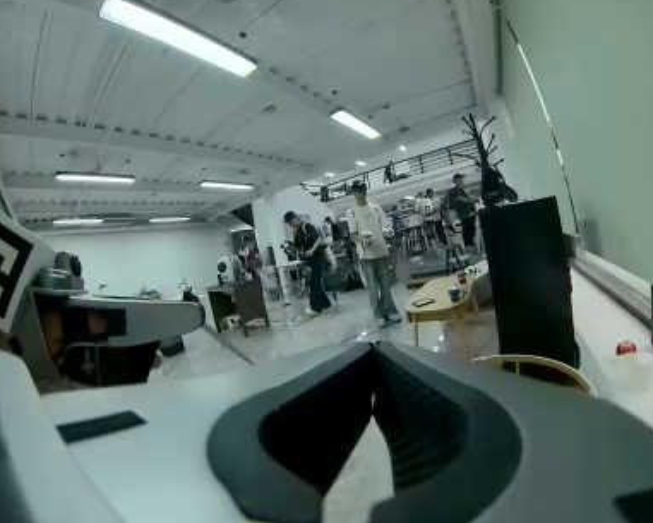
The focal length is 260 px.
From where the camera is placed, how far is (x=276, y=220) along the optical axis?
4981mm

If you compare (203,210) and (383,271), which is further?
(203,210)

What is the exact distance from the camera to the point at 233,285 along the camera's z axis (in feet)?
12.45

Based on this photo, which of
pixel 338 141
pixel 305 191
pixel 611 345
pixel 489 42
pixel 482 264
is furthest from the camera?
pixel 305 191

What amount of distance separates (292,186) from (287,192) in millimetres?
169

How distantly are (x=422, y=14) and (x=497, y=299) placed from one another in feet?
8.00

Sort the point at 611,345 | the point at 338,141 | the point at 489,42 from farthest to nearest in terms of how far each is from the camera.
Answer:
the point at 338,141, the point at 489,42, the point at 611,345

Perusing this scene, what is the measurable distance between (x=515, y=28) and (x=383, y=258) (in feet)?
8.54

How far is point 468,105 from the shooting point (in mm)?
3404

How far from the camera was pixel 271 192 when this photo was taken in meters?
5.10

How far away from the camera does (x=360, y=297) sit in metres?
4.58

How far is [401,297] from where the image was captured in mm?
3961

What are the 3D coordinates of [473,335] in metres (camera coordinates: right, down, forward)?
(1.259, 0.689, 2.039)

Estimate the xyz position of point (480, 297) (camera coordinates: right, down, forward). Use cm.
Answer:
(167.2, 44.6, 255.3)

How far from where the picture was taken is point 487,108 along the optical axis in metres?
2.72

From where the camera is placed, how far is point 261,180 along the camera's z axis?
4988 mm

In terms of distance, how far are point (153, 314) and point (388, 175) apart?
16.515ft

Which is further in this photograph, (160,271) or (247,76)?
(160,271)

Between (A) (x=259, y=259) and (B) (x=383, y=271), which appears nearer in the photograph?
(B) (x=383, y=271)

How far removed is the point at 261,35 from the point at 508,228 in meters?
2.40

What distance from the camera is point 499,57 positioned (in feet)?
5.71

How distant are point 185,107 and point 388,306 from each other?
3377 mm

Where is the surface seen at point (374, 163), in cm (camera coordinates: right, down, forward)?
(90.0, -190.1, 475.0)
